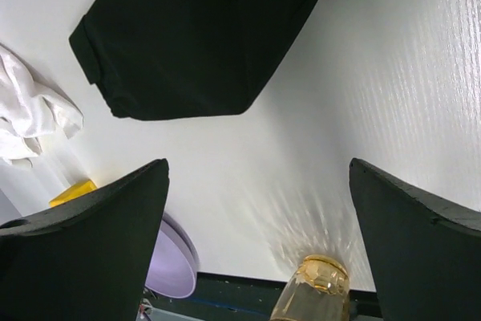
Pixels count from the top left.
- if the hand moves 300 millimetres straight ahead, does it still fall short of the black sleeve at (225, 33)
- No.
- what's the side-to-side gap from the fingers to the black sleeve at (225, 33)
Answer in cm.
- Should be 2.6 centimetres left.
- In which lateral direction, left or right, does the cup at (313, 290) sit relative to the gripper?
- Going by the photo, right.
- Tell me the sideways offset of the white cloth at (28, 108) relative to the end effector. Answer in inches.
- 12.9 inches left, more or less.
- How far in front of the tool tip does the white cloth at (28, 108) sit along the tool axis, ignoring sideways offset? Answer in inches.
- Around 8.6 inches to go.
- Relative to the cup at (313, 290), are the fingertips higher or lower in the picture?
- In the picture, the fingertips appear higher than the cup at (313, 290).
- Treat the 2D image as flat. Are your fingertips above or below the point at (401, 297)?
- In the 2D image, the fingertips are above the point at (401, 297).
